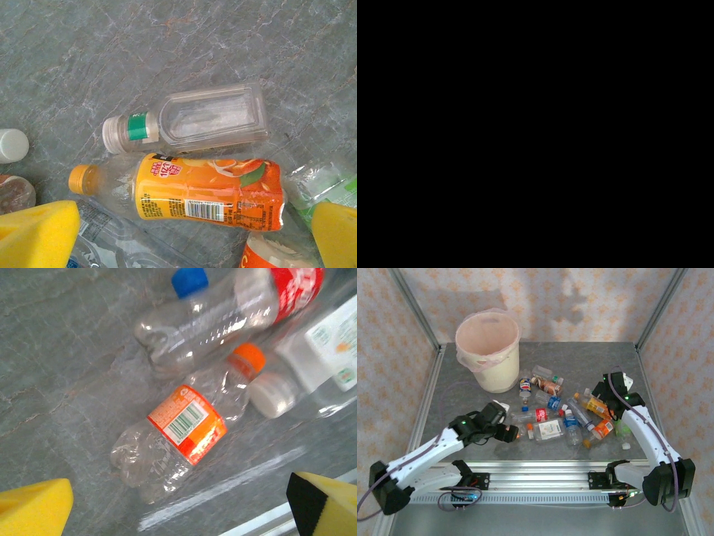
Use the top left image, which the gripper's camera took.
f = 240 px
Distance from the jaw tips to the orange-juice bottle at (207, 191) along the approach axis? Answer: 8.2 centimeters
